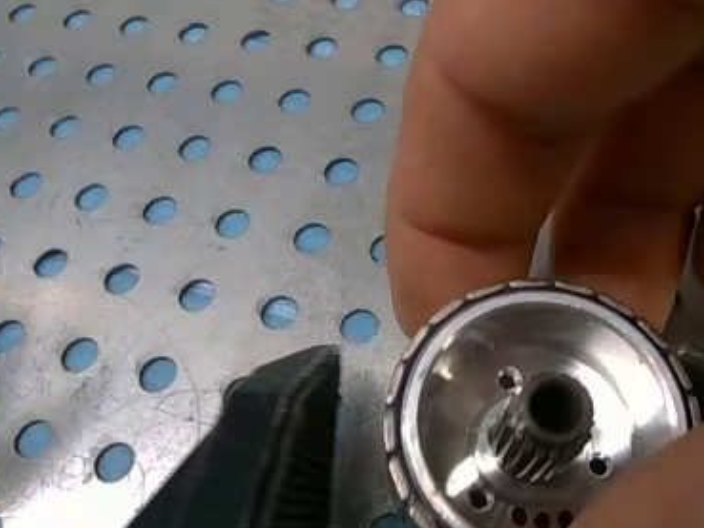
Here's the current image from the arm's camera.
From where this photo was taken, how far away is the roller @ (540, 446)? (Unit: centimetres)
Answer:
About 8.4 centimetres
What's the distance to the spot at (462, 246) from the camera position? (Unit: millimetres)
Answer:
About 100 millimetres
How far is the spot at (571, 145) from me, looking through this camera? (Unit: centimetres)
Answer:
About 8.8 centimetres
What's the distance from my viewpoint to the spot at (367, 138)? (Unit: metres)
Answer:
About 0.142 metres
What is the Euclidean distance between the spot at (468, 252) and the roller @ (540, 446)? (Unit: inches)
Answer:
About 1.1 inches
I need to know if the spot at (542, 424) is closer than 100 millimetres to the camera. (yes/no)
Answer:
Yes
